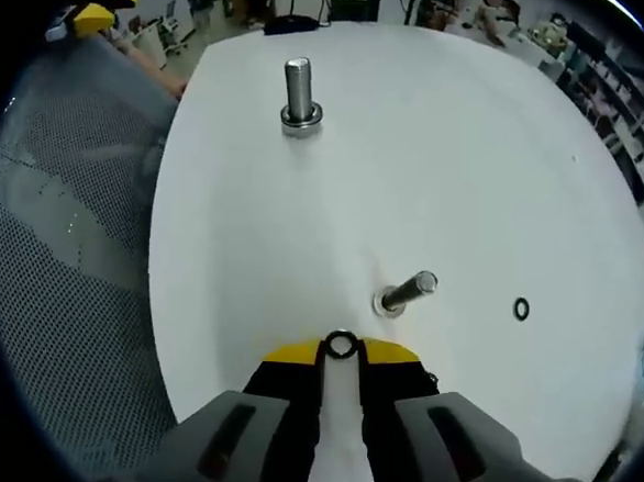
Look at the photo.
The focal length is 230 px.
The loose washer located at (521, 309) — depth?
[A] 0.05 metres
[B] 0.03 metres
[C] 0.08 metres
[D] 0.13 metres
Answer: D
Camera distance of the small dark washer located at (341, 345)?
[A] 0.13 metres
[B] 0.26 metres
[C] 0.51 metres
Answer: A
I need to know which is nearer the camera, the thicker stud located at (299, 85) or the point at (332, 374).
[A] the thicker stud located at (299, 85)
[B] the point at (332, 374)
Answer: B
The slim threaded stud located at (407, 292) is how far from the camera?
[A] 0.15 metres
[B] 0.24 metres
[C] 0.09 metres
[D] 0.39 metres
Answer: C
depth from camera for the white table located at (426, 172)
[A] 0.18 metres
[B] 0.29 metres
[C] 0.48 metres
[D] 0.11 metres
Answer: A
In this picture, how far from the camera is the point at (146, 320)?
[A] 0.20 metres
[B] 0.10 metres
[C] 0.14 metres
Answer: C
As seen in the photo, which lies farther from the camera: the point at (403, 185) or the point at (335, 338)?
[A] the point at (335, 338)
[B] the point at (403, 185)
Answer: B
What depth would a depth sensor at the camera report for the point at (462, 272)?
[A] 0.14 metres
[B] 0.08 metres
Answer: A
